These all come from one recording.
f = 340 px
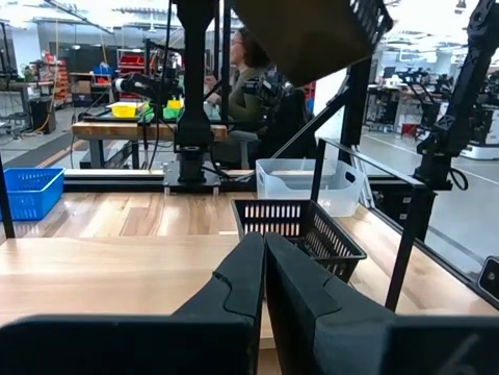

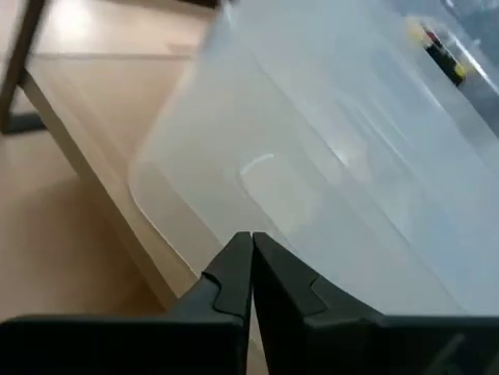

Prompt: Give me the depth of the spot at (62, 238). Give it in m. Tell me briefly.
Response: I'd say 0.157 metres.

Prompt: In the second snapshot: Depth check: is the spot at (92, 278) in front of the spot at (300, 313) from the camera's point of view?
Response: No

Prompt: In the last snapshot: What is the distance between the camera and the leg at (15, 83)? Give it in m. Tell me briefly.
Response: 0.142 metres from the camera.

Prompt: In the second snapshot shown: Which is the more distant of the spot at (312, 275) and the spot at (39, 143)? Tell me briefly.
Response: It would be the spot at (39, 143).

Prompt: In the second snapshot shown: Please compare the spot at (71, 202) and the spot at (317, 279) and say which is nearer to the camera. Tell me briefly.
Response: Closer: the spot at (317, 279)

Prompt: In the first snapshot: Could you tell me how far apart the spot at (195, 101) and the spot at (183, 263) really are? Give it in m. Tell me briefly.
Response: Looks like 0.412 metres.

